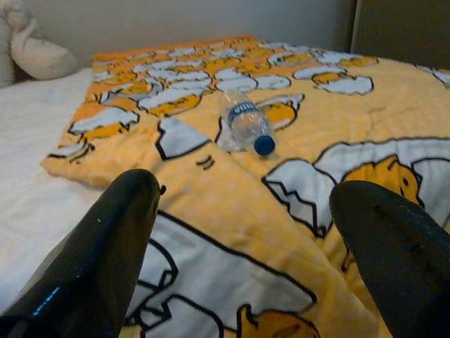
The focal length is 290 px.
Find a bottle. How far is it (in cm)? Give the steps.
Location: (250, 126)
Endpoints: (231, 134), (263, 112)
Span in the image = sqrt((263 - 231)**2 + (134 - 112)**2) = 39 px
Real span ~ 6.1 cm
Distance = focal length * real span / span in the image = 290 * 6.1 / 39 = 45.4 cm
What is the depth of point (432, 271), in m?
0.061
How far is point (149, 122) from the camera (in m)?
0.586
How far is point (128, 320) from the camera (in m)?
0.293
